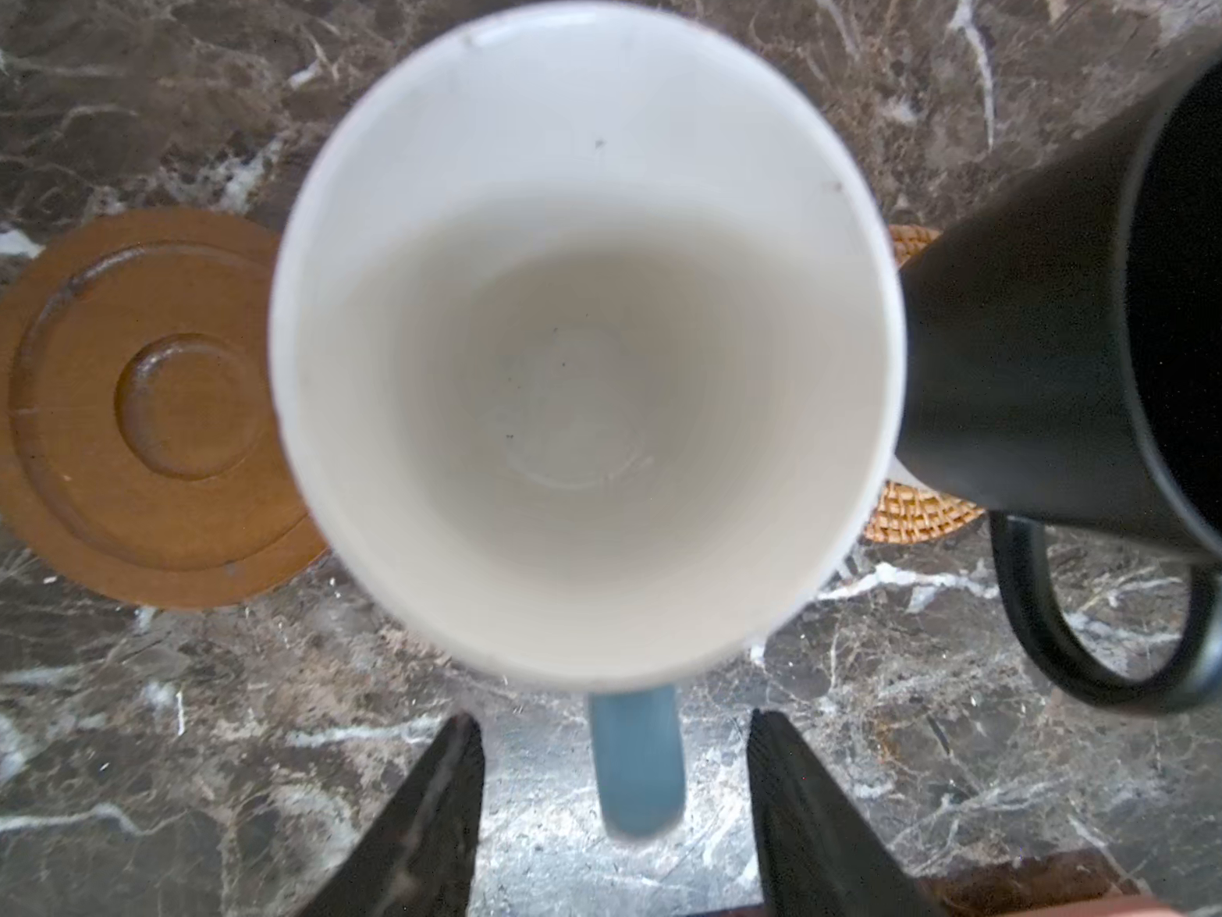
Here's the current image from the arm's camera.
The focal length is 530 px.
Q1. I'm curious how wide the white cup is. No need to be exact.
A1. About 0.08 meters, judging by the image.

Q2. Which is nearest the camera out of the brown wooden coaster at pixel (123, 421) and the white cup?
A2. The closer one is the white cup.

